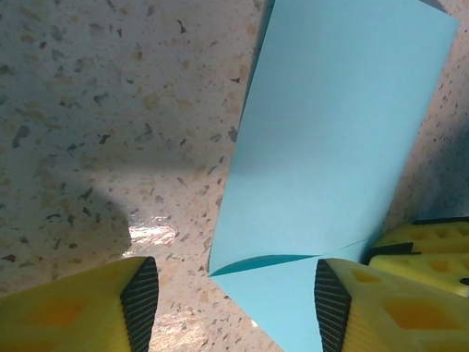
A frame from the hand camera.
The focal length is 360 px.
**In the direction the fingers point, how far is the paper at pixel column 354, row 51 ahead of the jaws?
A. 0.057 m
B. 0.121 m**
A.

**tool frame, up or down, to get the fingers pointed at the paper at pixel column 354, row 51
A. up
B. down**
A.

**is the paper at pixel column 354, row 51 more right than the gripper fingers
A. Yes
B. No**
A.

